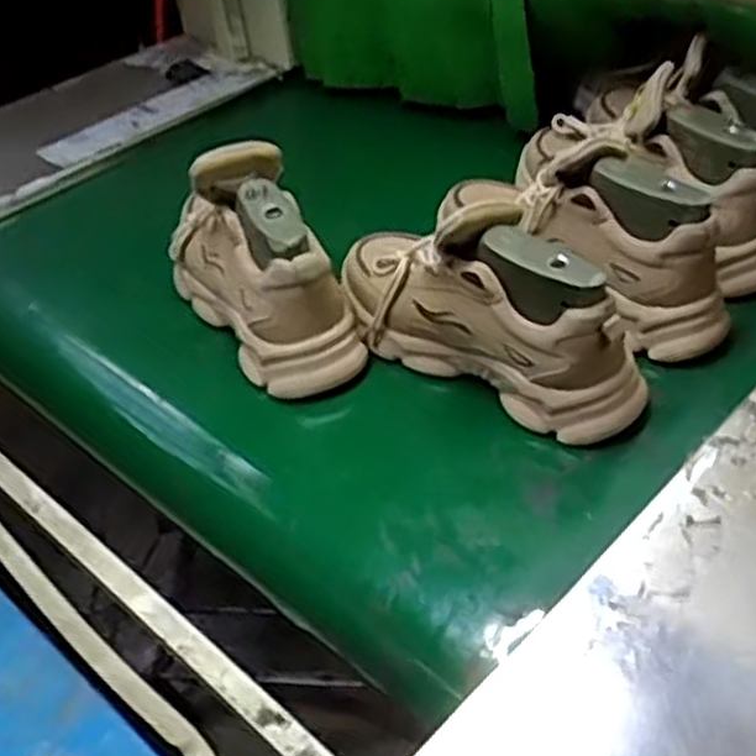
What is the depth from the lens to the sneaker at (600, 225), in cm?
79.4
